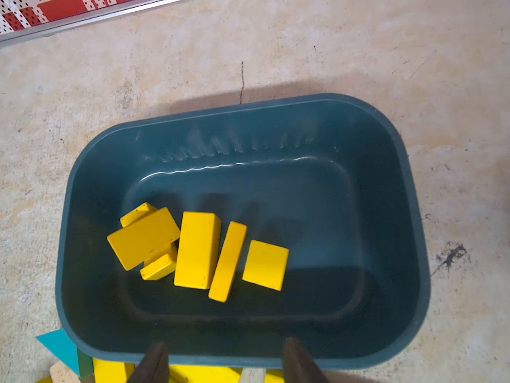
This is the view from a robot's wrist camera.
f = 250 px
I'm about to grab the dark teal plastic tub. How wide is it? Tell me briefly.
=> Width-wise, the dark teal plastic tub comes in at 165 mm.
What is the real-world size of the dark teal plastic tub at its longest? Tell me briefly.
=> Along its longest axis, the dark teal plastic tub measures 245 mm.
